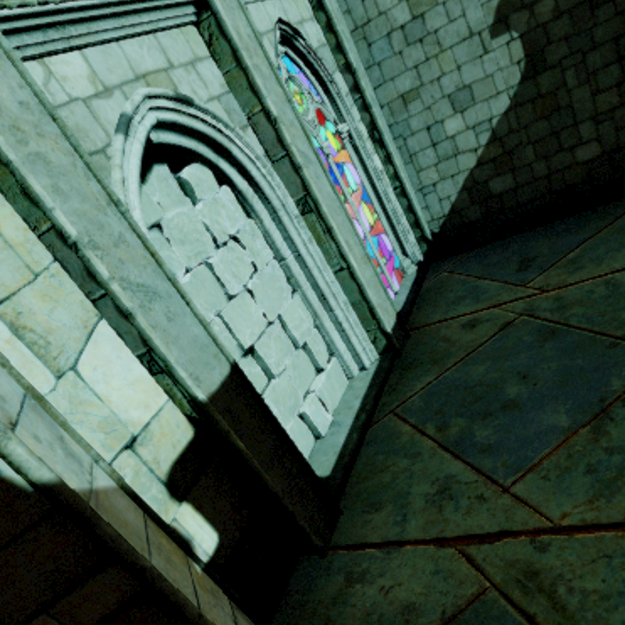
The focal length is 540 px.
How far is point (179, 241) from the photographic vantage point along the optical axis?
5.76 m

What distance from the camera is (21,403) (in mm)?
3151

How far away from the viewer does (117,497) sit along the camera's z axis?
134 inches

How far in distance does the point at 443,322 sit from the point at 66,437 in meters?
5.73

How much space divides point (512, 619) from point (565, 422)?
2.08 m

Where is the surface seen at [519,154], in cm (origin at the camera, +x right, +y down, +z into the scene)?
(348, -258, 905)

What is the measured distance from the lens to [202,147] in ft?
20.6

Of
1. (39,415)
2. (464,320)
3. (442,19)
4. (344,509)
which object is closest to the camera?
(39,415)

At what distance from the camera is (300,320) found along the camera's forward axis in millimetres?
7042

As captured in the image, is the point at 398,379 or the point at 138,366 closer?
the point at 138,366

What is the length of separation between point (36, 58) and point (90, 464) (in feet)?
10.1

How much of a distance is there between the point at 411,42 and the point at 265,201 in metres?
4.21

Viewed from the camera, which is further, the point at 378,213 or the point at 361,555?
the point at 378,213

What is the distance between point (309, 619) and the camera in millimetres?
4435

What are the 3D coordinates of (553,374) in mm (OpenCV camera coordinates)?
(2636, 686, 5574)

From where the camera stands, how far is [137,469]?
408 cm

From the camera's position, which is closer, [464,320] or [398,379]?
[398,379]

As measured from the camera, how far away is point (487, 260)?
29.7 ft

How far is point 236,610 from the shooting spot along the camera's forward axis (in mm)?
3933

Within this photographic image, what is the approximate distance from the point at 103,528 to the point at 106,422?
1289 millimetres

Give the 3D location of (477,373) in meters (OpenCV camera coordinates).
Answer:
(2.03, 0.75, 6.35)

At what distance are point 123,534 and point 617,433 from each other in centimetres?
402

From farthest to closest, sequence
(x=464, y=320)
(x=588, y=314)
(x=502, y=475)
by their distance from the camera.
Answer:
(x=464, y=320), (x=588, y=314), (x=502, y=475)
